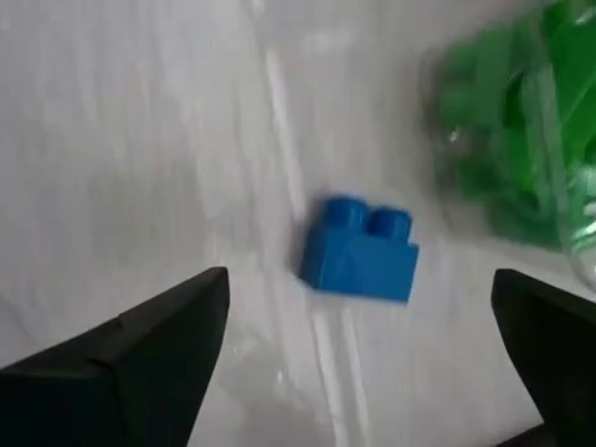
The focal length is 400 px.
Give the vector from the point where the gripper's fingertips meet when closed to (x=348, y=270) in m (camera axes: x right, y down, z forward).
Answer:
(0.013, 0.010, 0.131)

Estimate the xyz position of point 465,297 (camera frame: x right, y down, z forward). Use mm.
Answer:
(130, 57, 304)

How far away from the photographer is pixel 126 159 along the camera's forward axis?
0.231m

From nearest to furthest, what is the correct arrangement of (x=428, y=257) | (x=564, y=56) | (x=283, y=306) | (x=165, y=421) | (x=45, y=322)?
(x=165, y=421) → (x=564, y=56) → (x=45, y=322) → (x=283, y=306) → (x=428, y=257)

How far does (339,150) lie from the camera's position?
268mm

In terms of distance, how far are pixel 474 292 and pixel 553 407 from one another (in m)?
0.237

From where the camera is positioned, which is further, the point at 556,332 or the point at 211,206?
the point at 211,206

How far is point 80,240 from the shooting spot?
0.227m

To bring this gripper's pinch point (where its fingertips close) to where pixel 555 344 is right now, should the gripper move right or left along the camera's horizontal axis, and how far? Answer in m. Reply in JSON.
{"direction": "right", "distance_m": 0.037}

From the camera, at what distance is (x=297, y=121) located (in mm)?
258

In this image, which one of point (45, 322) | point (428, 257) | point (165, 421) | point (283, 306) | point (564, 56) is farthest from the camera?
point (428, 257)

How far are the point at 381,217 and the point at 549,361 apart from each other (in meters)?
0.173

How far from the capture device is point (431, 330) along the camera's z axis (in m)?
0.297

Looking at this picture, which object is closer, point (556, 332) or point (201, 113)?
point (556, 332)

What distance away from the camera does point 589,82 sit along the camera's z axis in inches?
7.87

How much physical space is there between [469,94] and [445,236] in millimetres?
103

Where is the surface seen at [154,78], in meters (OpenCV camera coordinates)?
(-0.081, -0.082, 0.233)

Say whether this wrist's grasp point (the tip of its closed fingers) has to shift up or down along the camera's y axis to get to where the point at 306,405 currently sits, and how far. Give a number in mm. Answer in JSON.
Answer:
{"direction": "down", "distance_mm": 104}

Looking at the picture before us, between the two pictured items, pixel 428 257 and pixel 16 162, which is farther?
pixel 428 257

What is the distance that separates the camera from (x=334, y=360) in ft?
0.901

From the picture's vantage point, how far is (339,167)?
0.268m

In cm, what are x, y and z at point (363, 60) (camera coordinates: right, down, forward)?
(4.4, -11.1, 26.9)

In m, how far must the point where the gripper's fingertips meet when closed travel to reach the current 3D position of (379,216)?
0.152

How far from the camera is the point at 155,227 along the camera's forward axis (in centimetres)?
23.8

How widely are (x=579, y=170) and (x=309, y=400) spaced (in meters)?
0.224

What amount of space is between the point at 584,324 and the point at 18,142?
25.3cm

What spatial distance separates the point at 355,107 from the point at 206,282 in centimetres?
20.7
